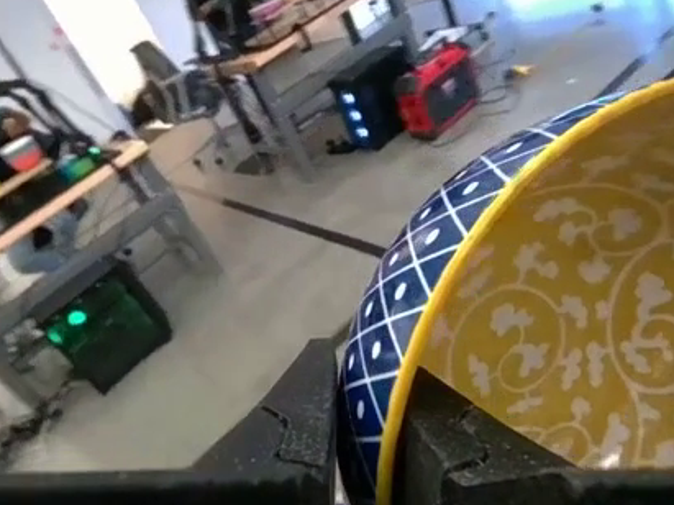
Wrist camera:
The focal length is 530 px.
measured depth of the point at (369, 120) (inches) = 121.1
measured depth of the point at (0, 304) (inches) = 82.1
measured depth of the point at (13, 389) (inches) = 90.9
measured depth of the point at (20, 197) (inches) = 79.7
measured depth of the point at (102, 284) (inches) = 92.1
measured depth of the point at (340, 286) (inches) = 90.9
